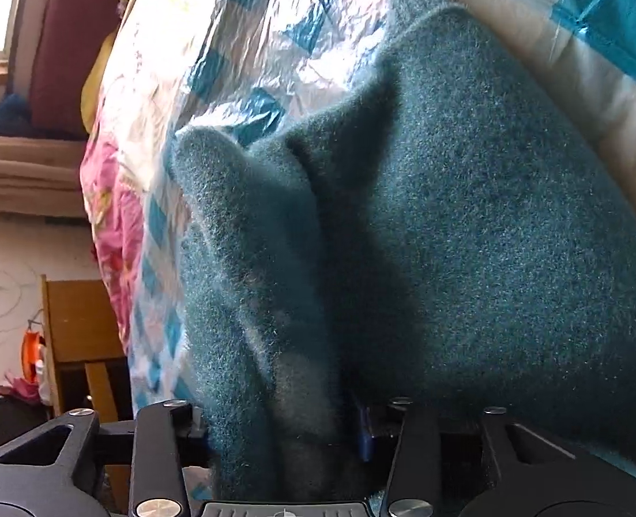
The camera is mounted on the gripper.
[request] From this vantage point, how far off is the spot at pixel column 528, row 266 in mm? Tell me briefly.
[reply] 109 millimetres.
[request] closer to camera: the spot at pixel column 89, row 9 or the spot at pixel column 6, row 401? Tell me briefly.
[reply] The spot at pixel column 6, row 401 is closest.
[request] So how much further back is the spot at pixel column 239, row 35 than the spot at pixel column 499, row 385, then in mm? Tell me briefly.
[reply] Something like 258 millimetres.
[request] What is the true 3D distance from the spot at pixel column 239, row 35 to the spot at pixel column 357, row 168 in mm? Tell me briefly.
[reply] That's roughly 302 millimetres.
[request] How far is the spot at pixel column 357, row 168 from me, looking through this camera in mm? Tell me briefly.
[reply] The camera is 144 millimetres from the spot at pixel column 357, row 168.
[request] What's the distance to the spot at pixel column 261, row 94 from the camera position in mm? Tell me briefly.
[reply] Around 353 millimetres.
